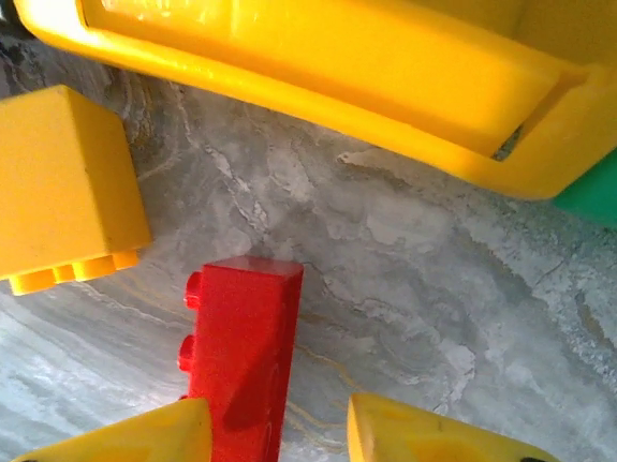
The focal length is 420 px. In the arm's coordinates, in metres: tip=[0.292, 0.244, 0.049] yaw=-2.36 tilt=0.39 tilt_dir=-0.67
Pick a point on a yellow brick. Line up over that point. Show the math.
Yellow brick: pixel (44, 182)
Spot straight below the gripper: (280, 408)
Error right in the picture ≈ -0.052 m
Error up in the picture ≈ 0.053 m
Picture right, in the arm's axes = (cos(yaw), sin(yaw)) = (cos(-2.36), sin(-2.36)) = (-0.710, -0.704)
Picture up, in the arm's axes = (-sin(yaw), cos(yaw)) = (0.704, -0.710)
Move = error right × picture right + error up × picture up = -0.052 × (-0.710, -0.704) + 0.053 × (0.704, -0.710) = (0.074, -0.001) m
Target = tip + move = (0.292, 0.244) + (0.074, -0.001) = (0.366, 0.243) m
Length of the move = √(0.074² + (-0.001)²) = 0.074 m
Lined up before moving (within 0.02 m)? 0.074 ≥ 0.02, so no
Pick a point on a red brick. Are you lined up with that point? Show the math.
Red brick: pixel (240, 364)
Spot straight below the gripper: (280, 408)
Error right in the picture ≈ -0.009 m
Error up in the picture ≈ 0.011 m
Picture right, in the arm's axes = (cos(yaw), sin(yaw)) = (cos(-2.36), sin(-2.36)) = (-0.710, -0.704)
Picture up, in the arm's axes = (-sin(yaw), cos(yaw)) = (0.704, -0.710)
Move = error right × picture right + error up × picture up = -0.009 × (-0.710, -0.704) + 0.011 × (0.704, -0.710) = (0.014, -0.001) m
Target = tip + move = (0.292, 0.244) + (0.014, -0.001) = (0.306, 0.243) m
Length of the move = √(0.014² + (-0.001)²) = 0.014 m
Lined up (within 0.02 m)? 0.014 < 0.02, so yes
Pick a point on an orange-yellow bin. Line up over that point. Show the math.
Orange-yellow bin: pixel (360, 76)
Spot straight below the gripper: (280, 408)
Error right in the picture ≈ 0.017 m
Error up in the picture ≈ 0.071 m
Picture right, in the arm's axes = (cos(yaw), sin(yaw)) = (cos(-2.36), sin(-2.36)) = (-0.710, -0.704)
Picture up, in the arm's axes = (-sin(yaw), cos(yaw)) = (0.704, -0.710)
Move = error right × picture right + error up × picture up = 0.017 × (-0.710, -0.704) + 0.071 × (0.704, -0.710) = (0.038, -0.062) m
Target = tip + move = (0.292, 0.244) + (0.038, -0.062) = (0.330, 0.182) m
Length of the move = √(0.038² + (-0.062)²) = 0.073 m
Lined up before moving (within 0.02 m)? 0.073 ≥ 0.02, so no
